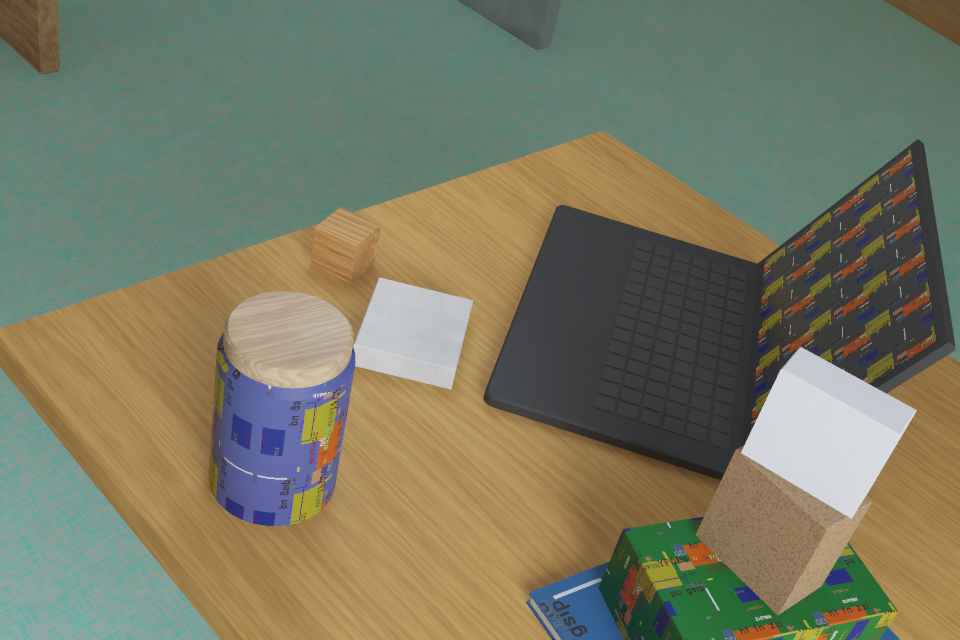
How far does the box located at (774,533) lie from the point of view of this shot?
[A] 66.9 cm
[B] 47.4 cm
A
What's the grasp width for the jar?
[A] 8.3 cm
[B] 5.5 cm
A
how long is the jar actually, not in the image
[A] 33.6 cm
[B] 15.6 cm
B
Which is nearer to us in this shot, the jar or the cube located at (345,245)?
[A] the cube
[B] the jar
B
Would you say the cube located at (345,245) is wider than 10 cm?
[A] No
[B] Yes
A
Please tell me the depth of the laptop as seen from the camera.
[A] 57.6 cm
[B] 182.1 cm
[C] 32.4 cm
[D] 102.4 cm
D
